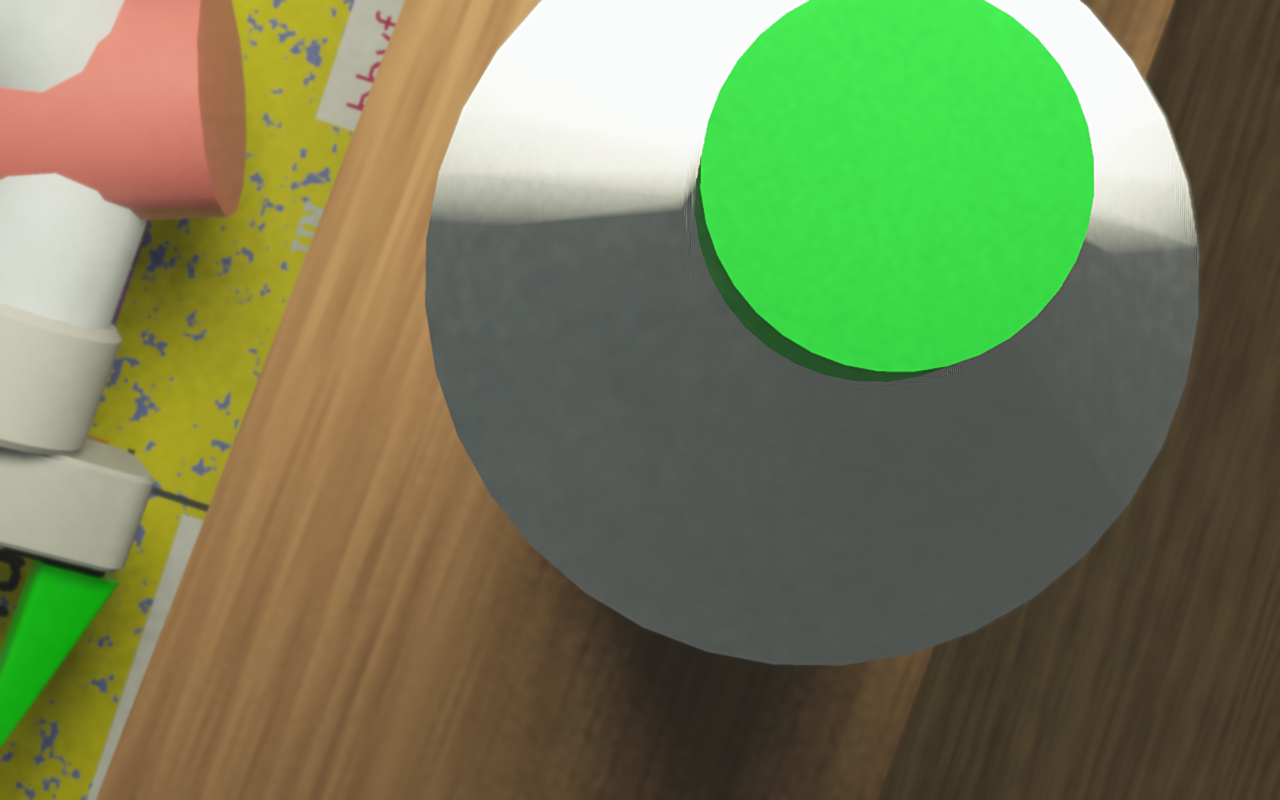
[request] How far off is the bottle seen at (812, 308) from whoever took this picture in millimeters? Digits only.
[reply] 158
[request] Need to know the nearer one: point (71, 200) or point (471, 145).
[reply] point (471, 145)
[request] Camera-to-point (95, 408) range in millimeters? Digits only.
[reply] 702
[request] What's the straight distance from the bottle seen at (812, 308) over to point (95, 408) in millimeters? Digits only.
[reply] 578
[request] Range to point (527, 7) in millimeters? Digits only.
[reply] 473
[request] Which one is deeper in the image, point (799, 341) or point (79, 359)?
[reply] point (79, 359)
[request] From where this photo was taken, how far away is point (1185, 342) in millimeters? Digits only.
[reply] 234
